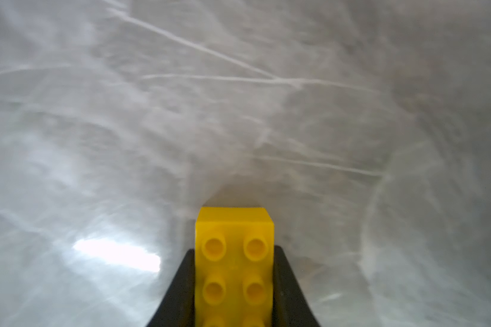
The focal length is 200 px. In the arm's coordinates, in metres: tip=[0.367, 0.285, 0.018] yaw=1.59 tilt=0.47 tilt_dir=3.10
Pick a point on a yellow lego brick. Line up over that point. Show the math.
Yellow lego brick: at (233, 227)
Where the gripper would land: (223, 262)
Error right in the picture ~ 0.003 m
Error up in the picture ~ 0.021 m
Picture right, in the arm's axes = (cos(yaw), sin(yaw)) = (cos(1.59), sin(1.59)) = (-0.019, 1.000)
Picture up, in the arm's axes = (-sin(yaw), cos(yaw)) = (-1.000, -0.019)
Move = error right * picture right + error up * picture up = 0.003 * (-0.019, 1.000) + 0.021 * (-1.000, -0.019) = (-0.021, 0.003) m
Target = tip + move = (0.367, 0.285) + (-0.021, 0.003) = (0.346, 0.288) m
Distance to move = sqrt((-0.021)**2 + 0.003**2) = 0.021 m
Lined up before moving (within 0.02 m)? 0.021 >= 0.02, so no
